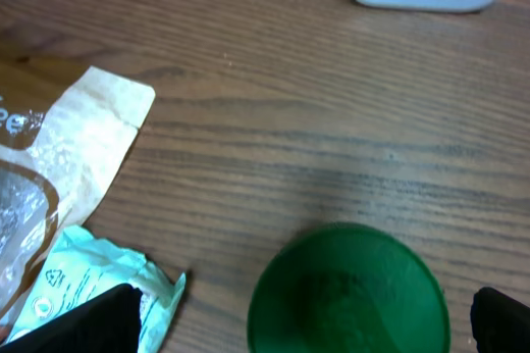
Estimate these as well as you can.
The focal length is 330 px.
Is more or less of the brown pouch found on the photo's left half than on its right half?
Answer:
more
If the green lid were slid straight up to the top edge of the photo, would it still be in the right half?
Answer:
yes
If this photo were rotated a full 360 degrees, would the brown pouch end up to the right or left of the green lid?
Answer:
left
If someone said the brown pouch is nearer the camera than the green lid, would they be right or wrong?
Answer:
wrong
